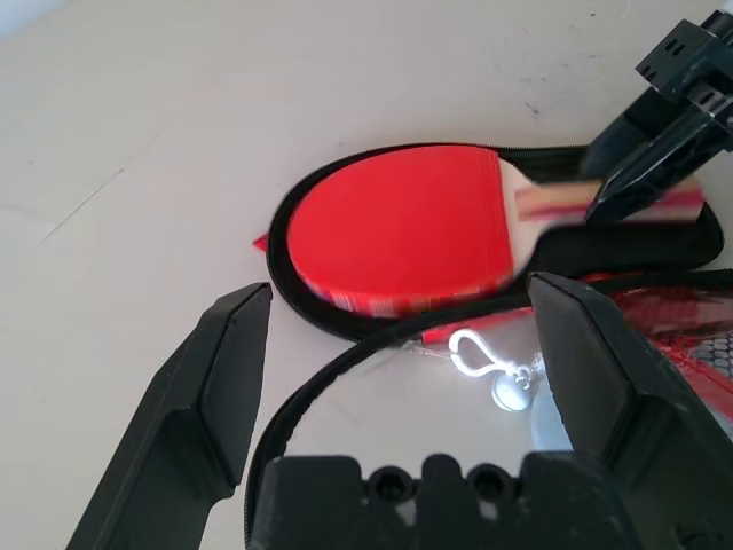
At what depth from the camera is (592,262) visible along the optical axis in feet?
0.861

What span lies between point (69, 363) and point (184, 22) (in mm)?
558

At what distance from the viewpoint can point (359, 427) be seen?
23.6 cm

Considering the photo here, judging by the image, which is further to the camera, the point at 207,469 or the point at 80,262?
the point at 80,262

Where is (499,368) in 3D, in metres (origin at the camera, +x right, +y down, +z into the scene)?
(0.070, 0.048, 0.241)

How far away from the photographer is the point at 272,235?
1.054 feet

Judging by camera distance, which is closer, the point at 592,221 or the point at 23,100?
the point at 592,221

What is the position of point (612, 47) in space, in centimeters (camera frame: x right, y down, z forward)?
(23.4, -22.2, 43.2)

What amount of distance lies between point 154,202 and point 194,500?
354mm

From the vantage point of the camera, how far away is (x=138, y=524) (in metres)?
0.064

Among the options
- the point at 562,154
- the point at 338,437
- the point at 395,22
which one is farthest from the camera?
the point at 395,22

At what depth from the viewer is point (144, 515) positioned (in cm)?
6.6

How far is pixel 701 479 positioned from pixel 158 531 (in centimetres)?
8.1

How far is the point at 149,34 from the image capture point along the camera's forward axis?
0.632 meters

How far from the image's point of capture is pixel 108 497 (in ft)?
0.206

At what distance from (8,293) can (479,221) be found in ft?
1.145

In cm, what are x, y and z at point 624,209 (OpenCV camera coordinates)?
(14.8, -4.0, 26.0)

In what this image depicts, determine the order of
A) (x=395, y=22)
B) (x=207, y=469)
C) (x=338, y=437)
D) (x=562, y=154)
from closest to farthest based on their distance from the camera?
(x=207, y=469), (x=338, y=437), (x=562, y=154), (x=395, y=22)

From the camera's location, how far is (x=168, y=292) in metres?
0.314

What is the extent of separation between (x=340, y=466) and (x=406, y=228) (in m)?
0.242

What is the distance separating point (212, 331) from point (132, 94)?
539mm

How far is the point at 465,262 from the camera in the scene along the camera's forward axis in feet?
0.897

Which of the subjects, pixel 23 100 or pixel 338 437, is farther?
pixel 23 100
